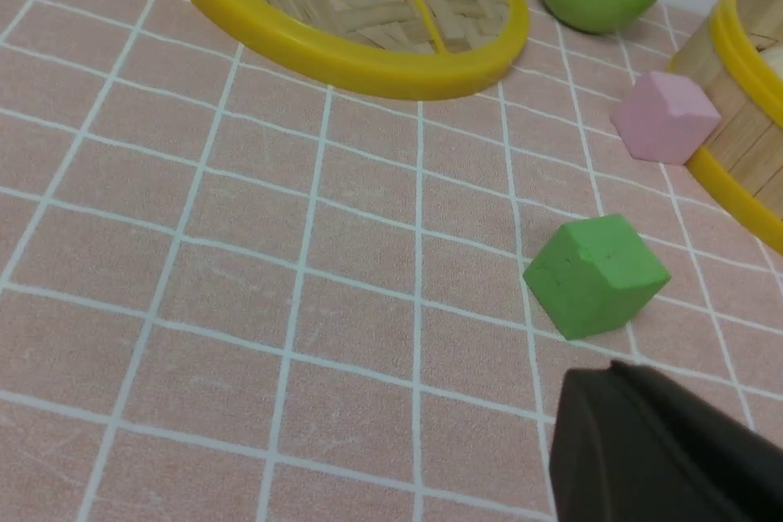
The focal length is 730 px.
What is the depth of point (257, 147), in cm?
30.3
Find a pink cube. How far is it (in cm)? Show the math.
Position in the image: (665, 116)
Edges: (631, 154), (695, 83)
Apparent size = sqrt((695 - 631)**2 + (154 - 83)**2) = 96 px
True size ~ 5.2 cm
Depth = focal length * true size / apparent size = 730 * 5.2 / 96 = 39.5 cm
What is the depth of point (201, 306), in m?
0.242
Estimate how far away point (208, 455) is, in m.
0.209
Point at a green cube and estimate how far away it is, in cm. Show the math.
Position in the image: (593, 274)
Edges: (546, 313), (640, 237)
Apparent size = sqrt((640 - 546)**2 + (313 - 237)**2) = 121 px
True size ~ 4.7 cm
Depth = focal length * true size / apparent size = 730 * 4.7 / 121 = 28.4 cm
